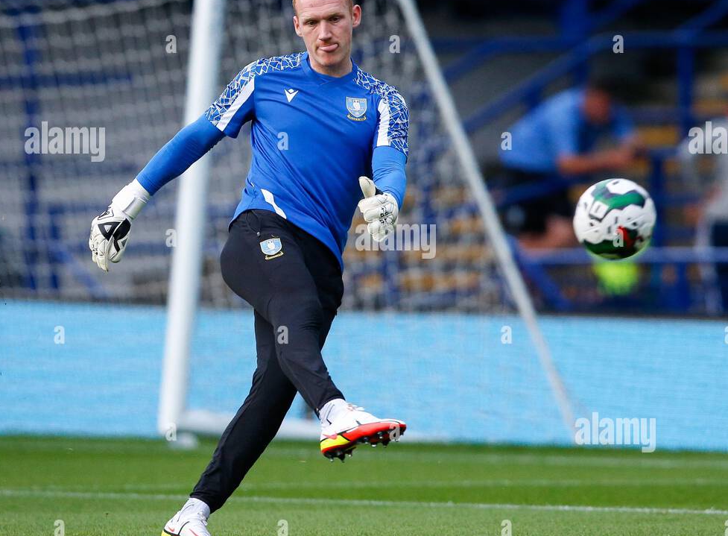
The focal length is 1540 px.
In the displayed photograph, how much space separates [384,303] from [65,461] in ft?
10.5

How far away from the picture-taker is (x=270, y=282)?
18.1 feet

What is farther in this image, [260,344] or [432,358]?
[432,358]

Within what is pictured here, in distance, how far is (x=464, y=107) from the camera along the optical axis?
22.6 meters

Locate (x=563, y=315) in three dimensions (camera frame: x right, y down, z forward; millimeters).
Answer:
(1665, 398, 12803)

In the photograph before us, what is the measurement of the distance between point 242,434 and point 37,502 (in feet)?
7.98

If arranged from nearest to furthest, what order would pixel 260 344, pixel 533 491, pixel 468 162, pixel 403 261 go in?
pixel 260 344 → pixel 533 491 → pixel 468 162 → pixel 403 261

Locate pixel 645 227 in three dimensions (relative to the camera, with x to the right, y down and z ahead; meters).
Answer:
(1.34, -0.19, 7.29)

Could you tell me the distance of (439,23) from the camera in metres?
22.5

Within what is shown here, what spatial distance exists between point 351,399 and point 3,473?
361 centimetres

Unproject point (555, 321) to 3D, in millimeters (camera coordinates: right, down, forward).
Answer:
(1598, 448, 12820)

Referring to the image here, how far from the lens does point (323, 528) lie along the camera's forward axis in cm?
655

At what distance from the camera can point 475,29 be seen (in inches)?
901

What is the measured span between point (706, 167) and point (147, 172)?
36.0 feet

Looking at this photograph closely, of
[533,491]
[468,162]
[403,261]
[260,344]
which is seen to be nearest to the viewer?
[260,344]

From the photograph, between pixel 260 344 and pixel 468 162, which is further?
pixel 468 162

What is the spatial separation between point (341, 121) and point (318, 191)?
0.28 m

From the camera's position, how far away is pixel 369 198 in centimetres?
531

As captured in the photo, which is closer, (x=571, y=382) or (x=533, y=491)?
(x=533, y=491)

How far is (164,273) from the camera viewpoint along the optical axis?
47.8ft

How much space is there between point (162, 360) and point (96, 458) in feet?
9.08

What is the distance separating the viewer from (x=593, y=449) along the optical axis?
1158 cm

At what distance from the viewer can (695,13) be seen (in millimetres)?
22714
